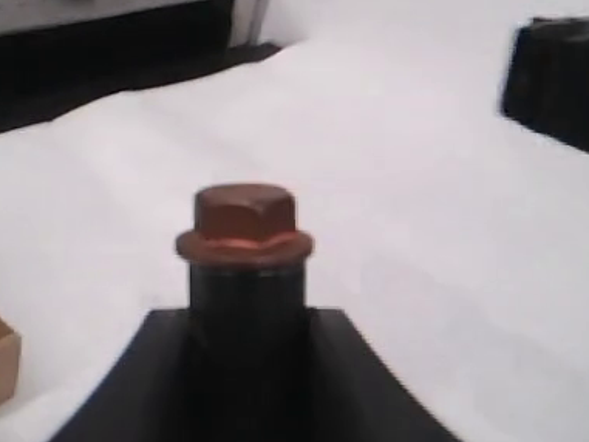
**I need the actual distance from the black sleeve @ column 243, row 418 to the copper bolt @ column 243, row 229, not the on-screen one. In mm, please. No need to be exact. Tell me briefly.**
About 25 millimeters, straight-line.

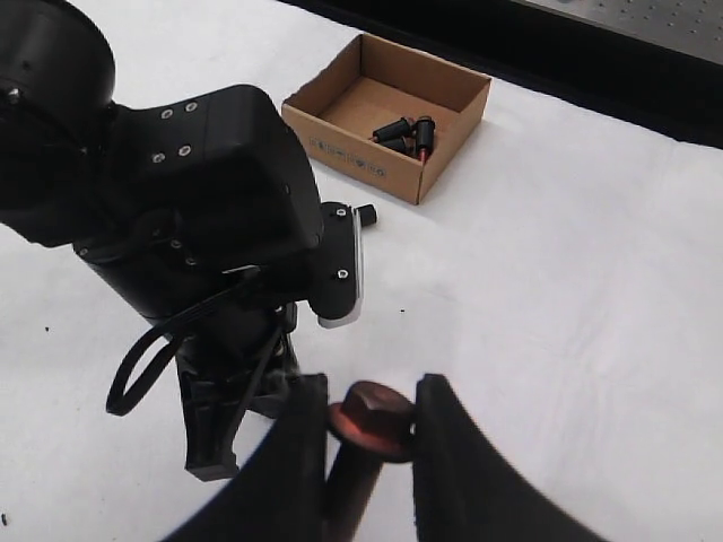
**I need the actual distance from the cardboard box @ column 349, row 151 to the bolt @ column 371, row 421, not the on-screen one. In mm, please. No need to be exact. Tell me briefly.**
About 426 millimeters, straight-line.

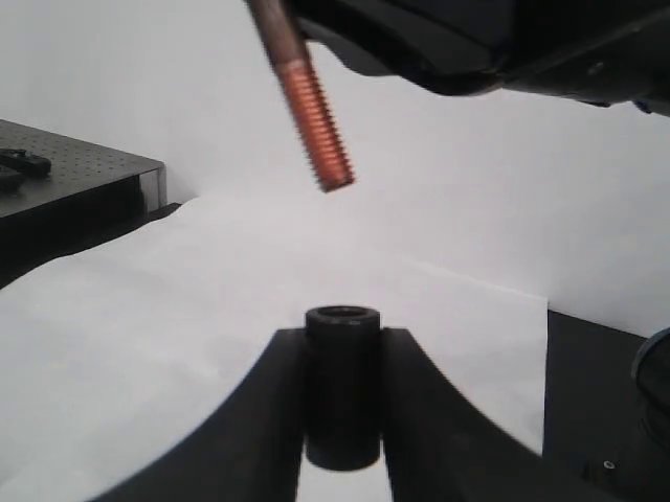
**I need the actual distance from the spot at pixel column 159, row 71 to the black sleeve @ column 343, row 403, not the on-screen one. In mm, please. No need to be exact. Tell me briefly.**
About 802 millimeters, straight-line.

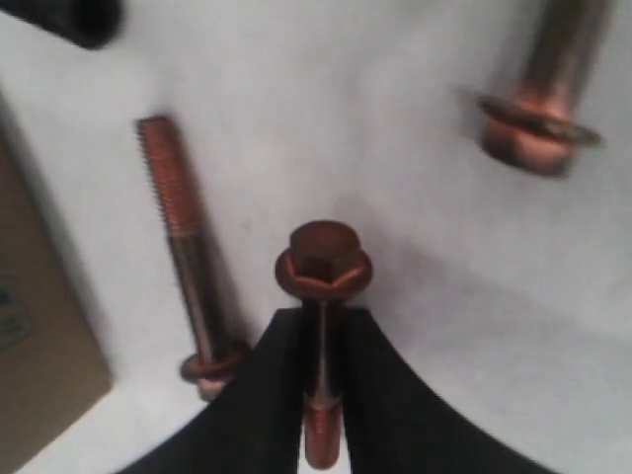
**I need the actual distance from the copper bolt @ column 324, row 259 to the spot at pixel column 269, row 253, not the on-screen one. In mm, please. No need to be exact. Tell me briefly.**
About 35 millimeters, straight-line.

